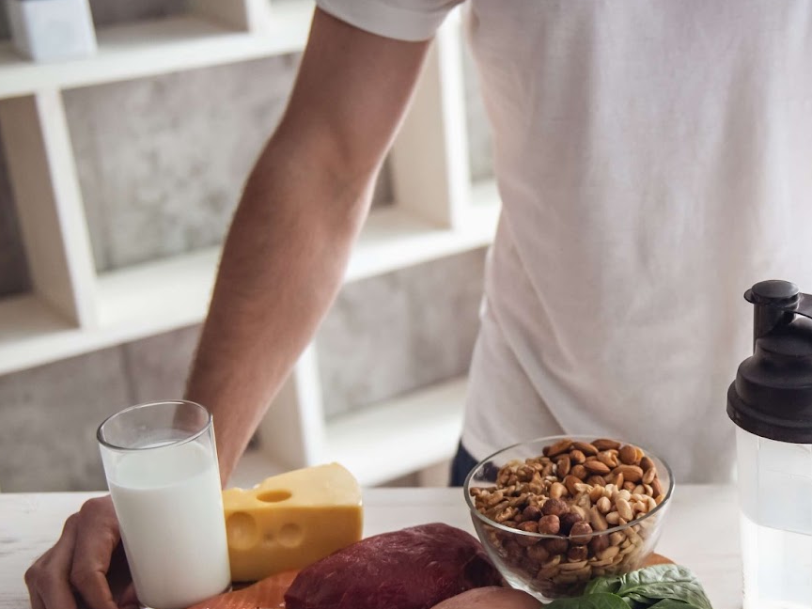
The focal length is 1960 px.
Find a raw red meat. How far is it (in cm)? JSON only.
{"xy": [386, 585], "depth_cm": 117.8}
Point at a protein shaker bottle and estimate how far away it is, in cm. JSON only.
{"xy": [805, 455], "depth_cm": 114.9}
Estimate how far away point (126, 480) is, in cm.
118.9
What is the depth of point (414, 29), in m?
1.442
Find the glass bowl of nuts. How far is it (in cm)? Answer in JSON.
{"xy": [568, 510], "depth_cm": 116.6}
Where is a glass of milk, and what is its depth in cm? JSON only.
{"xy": [168, 504], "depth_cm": 119.1}
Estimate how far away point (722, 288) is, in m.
1.470
